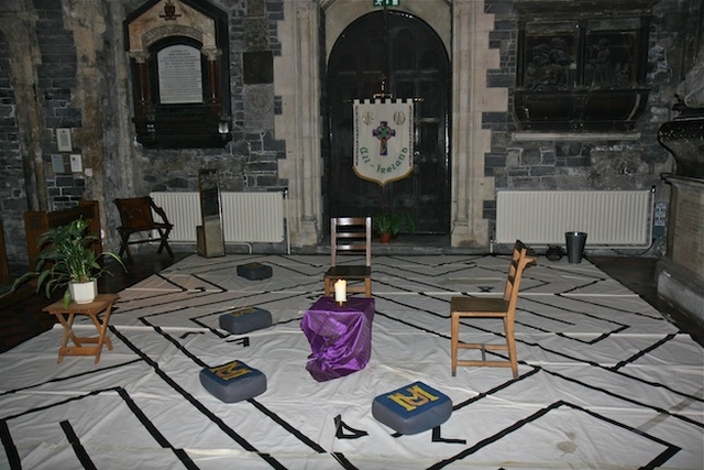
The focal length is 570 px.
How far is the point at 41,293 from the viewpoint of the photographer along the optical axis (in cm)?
540

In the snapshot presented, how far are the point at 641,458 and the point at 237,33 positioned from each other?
6223mm

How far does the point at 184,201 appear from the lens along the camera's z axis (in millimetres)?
7211

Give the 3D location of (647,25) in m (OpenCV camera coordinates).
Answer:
(3.31, -2.34, 6.41)

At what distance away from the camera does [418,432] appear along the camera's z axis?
2701 millimetres

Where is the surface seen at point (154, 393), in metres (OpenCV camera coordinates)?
(-1.09, 0.88, 3.17)

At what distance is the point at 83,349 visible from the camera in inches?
144

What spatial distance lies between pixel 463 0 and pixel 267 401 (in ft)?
17.6

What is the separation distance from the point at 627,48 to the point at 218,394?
591cm

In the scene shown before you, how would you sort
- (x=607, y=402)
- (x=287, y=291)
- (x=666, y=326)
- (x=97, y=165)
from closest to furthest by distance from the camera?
(x=607, y=402) < (x=666, y=326) < (x=287, y=291) < (x=97, y=165)

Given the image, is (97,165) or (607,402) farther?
(97,165)

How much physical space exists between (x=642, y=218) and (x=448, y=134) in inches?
100

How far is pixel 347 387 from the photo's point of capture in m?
3.21

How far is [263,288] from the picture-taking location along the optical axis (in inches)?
210

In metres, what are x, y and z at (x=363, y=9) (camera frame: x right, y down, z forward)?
(0.15, -2.89, 7.35)

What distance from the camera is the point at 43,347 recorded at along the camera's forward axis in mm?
3910

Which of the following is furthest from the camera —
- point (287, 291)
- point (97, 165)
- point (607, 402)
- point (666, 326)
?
point (97, 165)

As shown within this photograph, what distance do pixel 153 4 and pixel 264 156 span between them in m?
2.22

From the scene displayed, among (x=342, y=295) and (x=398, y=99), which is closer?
(x=342, y=295)

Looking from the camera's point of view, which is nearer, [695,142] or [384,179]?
[695,142]

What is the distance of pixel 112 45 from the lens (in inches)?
277

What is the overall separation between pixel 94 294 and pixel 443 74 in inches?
207

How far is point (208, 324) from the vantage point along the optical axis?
435 centimetres
